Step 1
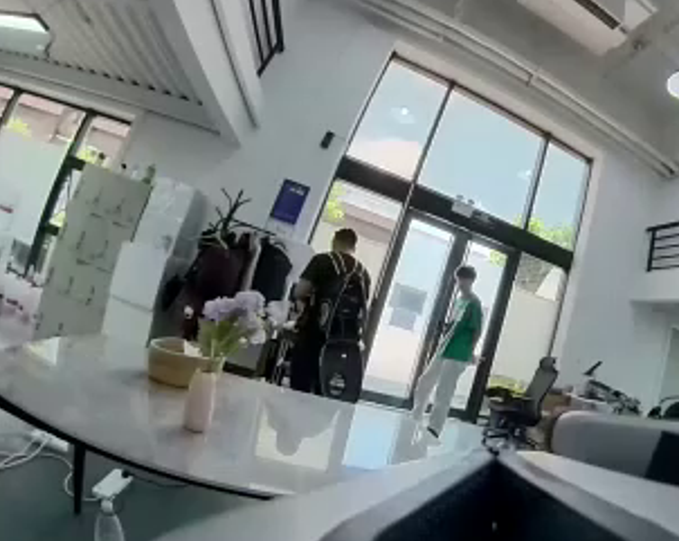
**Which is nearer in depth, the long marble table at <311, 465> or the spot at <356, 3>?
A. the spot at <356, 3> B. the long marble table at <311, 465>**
B. the long marble table at <311, 465>

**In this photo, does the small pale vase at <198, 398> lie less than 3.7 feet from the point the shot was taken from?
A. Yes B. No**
A. Yes

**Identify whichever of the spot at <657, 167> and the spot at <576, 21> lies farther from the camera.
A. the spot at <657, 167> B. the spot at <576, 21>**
A. the spot at <657, 167>

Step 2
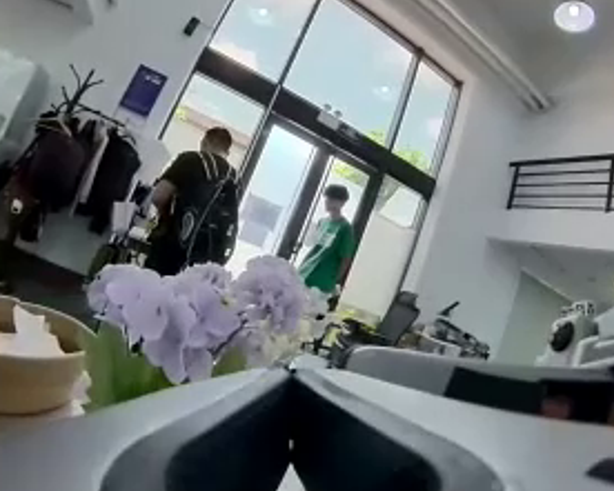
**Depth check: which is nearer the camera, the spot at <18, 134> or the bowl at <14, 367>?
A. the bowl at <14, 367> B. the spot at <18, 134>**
A. the bowl at <14, 367>

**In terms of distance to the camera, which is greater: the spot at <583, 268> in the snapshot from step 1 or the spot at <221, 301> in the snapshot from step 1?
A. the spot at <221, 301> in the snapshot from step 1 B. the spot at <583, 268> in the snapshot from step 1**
B. the spot at <583, 268> in the snapshot from step 1

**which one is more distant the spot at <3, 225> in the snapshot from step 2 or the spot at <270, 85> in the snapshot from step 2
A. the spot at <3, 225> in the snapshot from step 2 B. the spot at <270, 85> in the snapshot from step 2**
B. the spot at <270, 85> in the snapshot from step 2

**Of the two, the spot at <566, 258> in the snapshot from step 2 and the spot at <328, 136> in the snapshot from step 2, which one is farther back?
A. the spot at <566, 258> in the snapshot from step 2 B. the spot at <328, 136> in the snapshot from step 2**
A. the spot at <566, 258> in the snapshot from step 2

